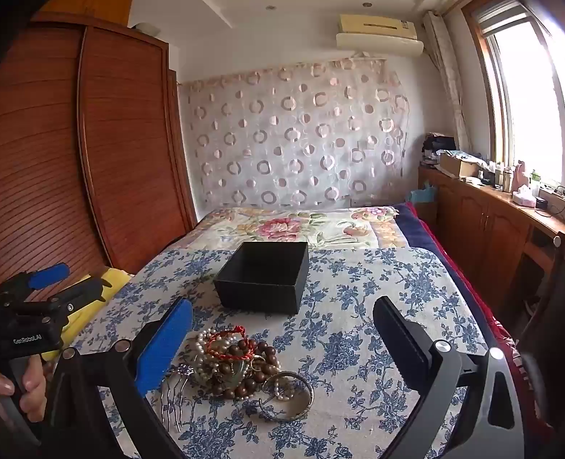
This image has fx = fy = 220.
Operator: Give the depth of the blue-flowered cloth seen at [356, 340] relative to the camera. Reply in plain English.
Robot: Roughly 25 cm from the viewpoint.
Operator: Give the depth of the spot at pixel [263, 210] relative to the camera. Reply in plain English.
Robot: Roughly 165 cm from the viewpoint.
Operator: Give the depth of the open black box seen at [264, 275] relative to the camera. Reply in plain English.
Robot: Roughly 39 cm from the viewpoint.
